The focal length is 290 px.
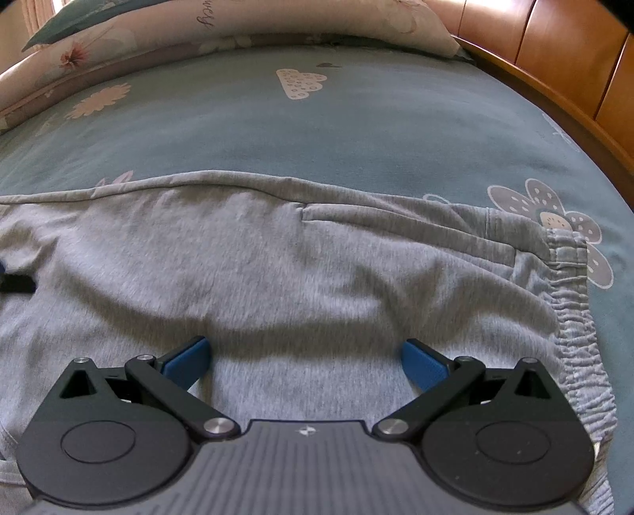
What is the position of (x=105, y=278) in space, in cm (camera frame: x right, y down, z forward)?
(-12.7, 0.3, 15.2)

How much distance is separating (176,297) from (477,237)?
185 mm

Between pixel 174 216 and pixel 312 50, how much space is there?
49.1cm

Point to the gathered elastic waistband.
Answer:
(574,317)

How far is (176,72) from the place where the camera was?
394 millimetres

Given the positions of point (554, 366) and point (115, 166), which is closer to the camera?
point (554, 366)

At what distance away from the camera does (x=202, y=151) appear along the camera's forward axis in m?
0.231

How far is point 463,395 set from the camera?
6.9 cm

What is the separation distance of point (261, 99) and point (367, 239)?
241mm

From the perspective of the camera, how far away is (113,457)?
0.037m

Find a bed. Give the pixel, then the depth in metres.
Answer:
(396, 130), 0.260 metres

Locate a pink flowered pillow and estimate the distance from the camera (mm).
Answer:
(246, 24), 410 mm

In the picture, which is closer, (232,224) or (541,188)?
(232,224)

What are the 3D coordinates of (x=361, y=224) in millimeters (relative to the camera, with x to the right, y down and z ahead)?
(32, -30, 177)

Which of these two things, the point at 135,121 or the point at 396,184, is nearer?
the point at 396,184

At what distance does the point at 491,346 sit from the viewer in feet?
0.420

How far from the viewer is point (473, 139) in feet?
0.878

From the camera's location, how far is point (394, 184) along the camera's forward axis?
0.209 m

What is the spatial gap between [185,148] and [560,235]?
0.312m

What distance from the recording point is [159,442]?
4.5 centimetres
